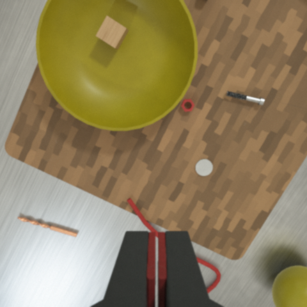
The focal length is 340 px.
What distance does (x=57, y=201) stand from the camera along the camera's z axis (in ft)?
1.370

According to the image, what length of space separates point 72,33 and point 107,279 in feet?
0.978

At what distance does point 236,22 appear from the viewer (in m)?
0.360

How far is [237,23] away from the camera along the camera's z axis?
36.0 centimetres

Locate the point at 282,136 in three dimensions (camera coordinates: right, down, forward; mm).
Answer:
(148, -19, 388)

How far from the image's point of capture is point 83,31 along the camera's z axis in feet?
1.190

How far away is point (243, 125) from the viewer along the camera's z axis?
0.387 metres

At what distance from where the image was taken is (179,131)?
391 mm

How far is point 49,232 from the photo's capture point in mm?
428

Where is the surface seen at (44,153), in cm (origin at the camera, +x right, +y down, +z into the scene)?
(-12.6, 0.0, 40.3)

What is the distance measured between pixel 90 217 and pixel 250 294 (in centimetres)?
22.9

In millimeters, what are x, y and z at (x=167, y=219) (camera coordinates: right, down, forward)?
(17, 80, 418)

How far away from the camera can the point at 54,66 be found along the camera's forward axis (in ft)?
1.163

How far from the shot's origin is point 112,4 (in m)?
0.354

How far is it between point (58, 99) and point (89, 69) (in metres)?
0.052
